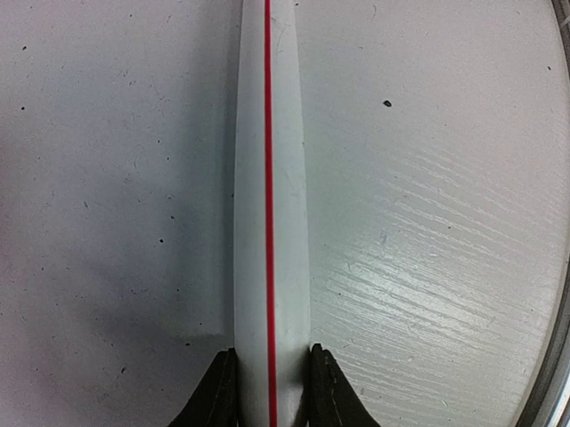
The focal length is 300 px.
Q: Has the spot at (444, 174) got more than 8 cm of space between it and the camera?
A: Yes.
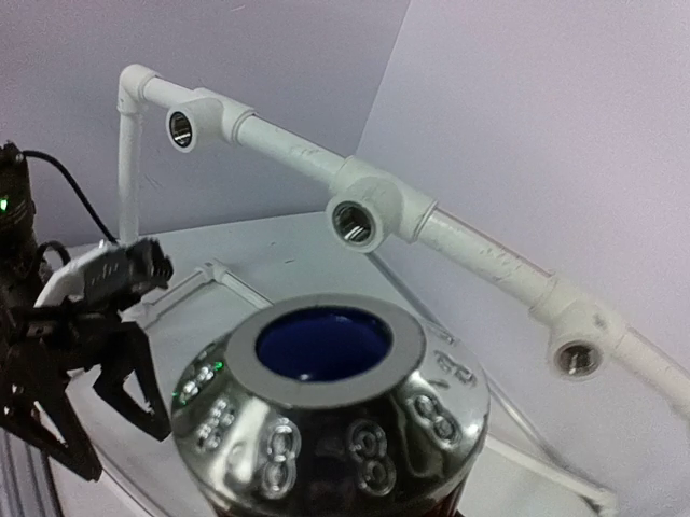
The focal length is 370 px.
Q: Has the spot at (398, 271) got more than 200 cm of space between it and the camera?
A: No.
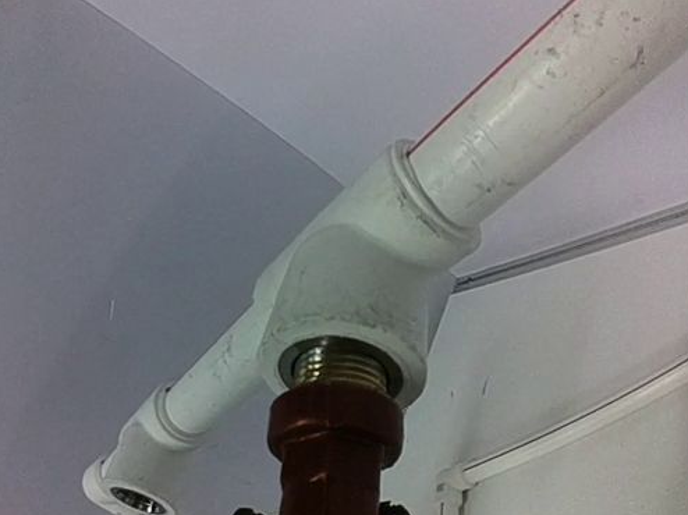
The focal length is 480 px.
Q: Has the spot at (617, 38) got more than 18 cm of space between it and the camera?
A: No.
